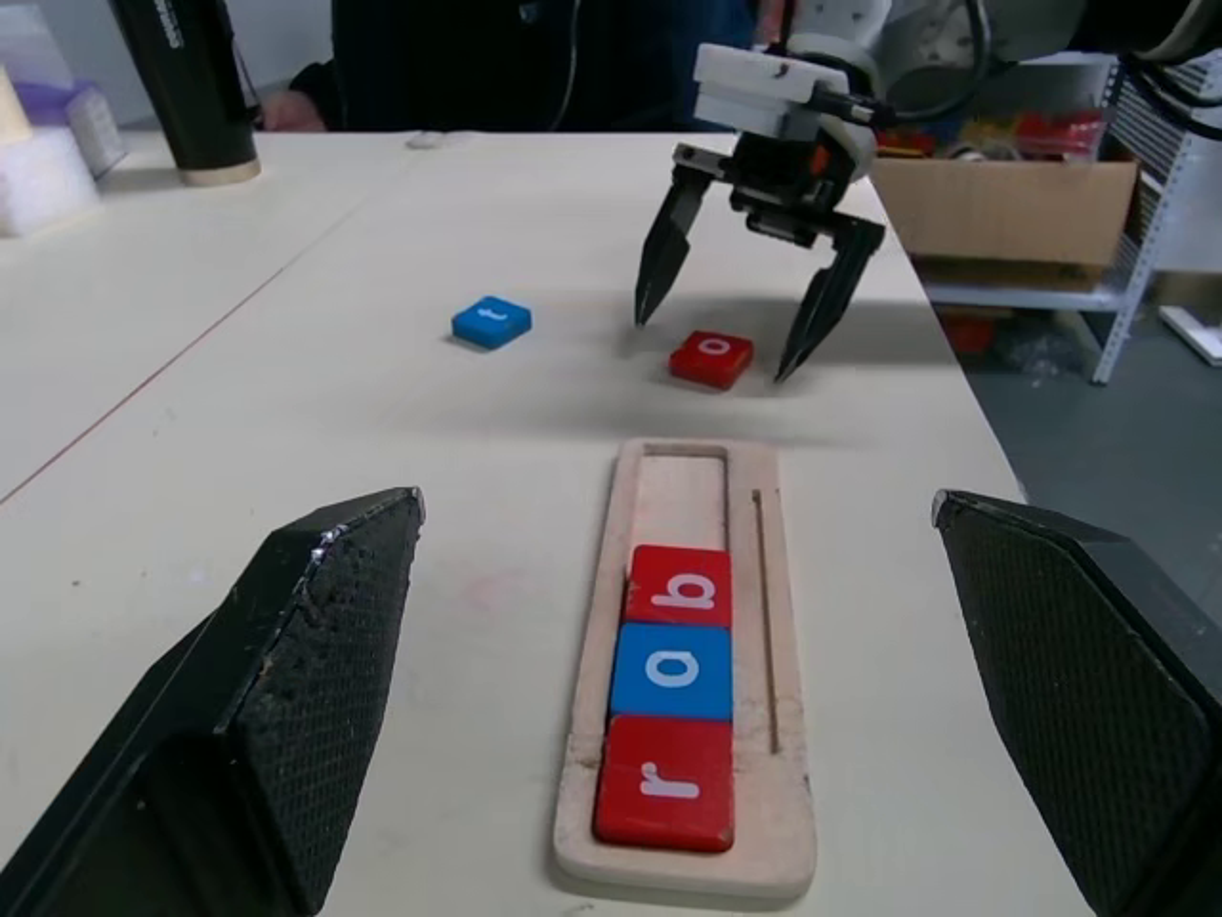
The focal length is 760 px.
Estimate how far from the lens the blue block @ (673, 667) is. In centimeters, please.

The blue block @ (673, 667) sits about 20 centimeters away.

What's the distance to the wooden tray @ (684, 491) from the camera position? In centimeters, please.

Close to 28 centimeters.

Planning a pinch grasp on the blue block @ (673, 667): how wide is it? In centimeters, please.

roughly 3 centimeters

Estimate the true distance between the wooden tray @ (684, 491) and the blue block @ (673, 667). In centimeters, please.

It's about 9 centimeters.

